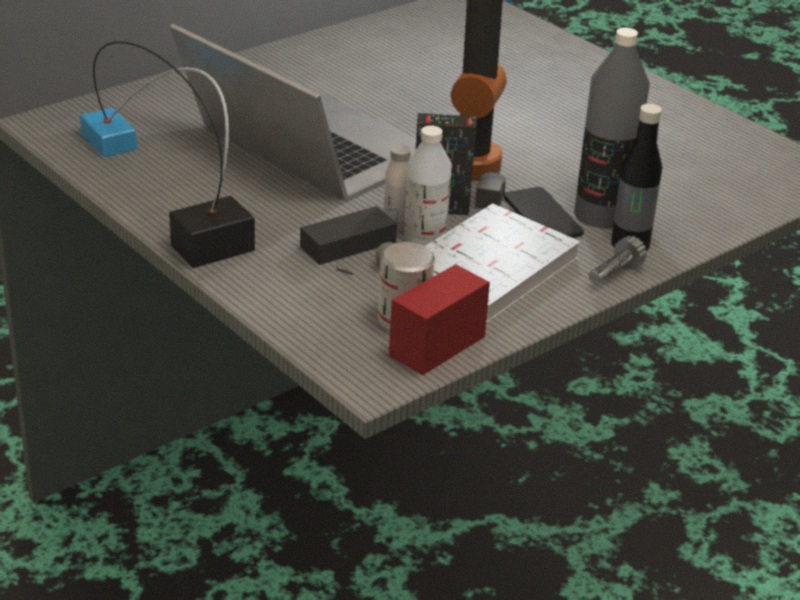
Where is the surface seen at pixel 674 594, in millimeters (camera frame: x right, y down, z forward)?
(528, 566, 2889)

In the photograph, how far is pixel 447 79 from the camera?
2.767 metres

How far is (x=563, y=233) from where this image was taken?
2313 millimetres

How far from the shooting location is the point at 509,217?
2304 mm

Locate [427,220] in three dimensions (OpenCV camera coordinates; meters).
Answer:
(0.041, -0.119, 2.248)

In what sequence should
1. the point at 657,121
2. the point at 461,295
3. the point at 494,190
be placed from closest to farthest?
the point at 461,295
the point at 657,121
the point at 494,190

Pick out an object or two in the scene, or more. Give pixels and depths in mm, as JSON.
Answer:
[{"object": "bolt", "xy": [622, 257], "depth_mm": 2219}, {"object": "box", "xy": [438, 319], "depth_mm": 1976}]

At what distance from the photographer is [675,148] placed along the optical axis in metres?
2.581

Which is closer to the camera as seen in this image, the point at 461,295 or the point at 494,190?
the point at 461,295

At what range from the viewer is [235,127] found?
248.1cm

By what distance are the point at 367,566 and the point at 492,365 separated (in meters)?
0.989

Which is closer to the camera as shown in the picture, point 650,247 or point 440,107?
point 650,247

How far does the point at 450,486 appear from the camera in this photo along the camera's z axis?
312.1cm

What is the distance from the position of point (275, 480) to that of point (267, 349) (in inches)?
43.26

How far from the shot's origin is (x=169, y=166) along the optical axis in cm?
244.8

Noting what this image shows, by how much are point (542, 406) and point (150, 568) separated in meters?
0.970

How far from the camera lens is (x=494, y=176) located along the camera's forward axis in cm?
242.2

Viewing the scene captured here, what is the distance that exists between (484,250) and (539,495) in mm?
1023
